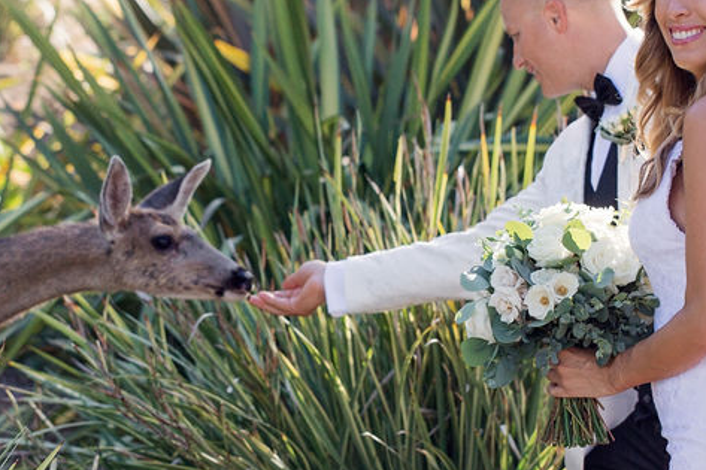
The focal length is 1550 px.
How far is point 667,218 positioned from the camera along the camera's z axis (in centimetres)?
324

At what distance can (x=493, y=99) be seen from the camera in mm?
6789

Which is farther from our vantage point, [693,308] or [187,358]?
[187,358]

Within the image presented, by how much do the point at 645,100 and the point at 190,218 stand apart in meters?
2.79

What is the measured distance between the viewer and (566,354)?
10.9 feet

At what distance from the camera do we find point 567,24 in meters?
4.04

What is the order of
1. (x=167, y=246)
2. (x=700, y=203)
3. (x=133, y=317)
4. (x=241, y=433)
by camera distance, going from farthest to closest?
(x=133, y=317) > (x=167, y=246) > (x=241, y=433) > (x=700, y=203)

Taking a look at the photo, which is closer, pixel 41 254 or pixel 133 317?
pixel 41 254

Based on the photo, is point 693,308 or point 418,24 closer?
point 693,308

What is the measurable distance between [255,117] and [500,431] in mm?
2330

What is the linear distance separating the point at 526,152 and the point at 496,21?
3.40 feet

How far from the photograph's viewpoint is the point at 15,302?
5.25 m

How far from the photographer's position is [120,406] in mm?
4593

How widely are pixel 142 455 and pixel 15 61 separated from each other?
812 centimetres

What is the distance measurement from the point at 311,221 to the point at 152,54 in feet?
5.10

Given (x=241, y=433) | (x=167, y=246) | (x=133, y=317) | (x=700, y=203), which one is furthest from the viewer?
(x=133, y=317)

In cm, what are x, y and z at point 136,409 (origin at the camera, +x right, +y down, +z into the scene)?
(-61, 50, 438)

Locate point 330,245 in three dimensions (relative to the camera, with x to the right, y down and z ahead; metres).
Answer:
(-0.07, 0.03, 4.99)

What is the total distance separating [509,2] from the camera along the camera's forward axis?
13.4 feet

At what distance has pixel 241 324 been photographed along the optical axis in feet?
14.9

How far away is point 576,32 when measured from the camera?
13.3 ft

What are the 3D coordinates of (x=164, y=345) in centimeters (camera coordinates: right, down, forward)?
(-58, 34, 476)

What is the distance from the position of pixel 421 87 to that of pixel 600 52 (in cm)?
188
